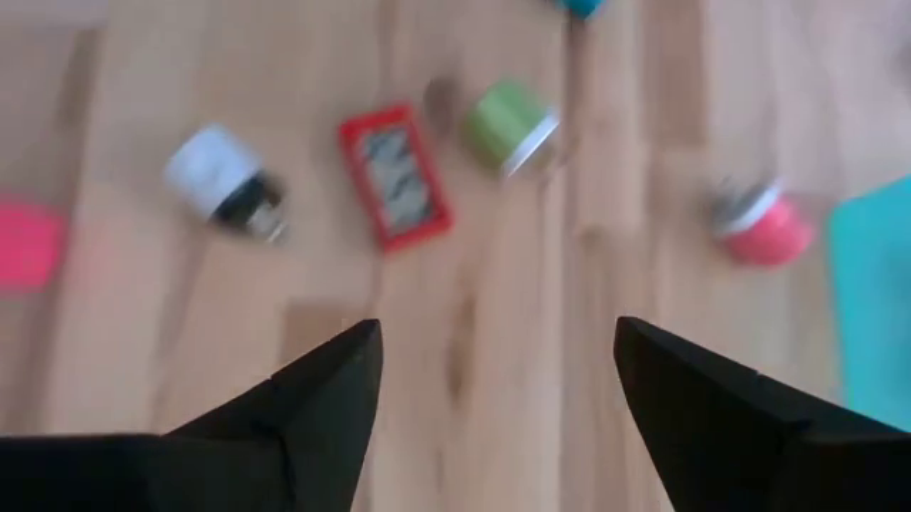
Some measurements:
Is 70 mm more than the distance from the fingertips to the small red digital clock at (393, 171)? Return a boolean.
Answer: False
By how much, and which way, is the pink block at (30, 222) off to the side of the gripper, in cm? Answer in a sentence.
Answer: With respect to the gripper tips, the lateral displacement of the pink block at (30, 222) is 18 cm left.
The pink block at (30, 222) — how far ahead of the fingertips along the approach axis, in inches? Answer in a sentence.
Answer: The remaining forward travel before the fingers are even with the pink block at (30, 222) is 3 in.
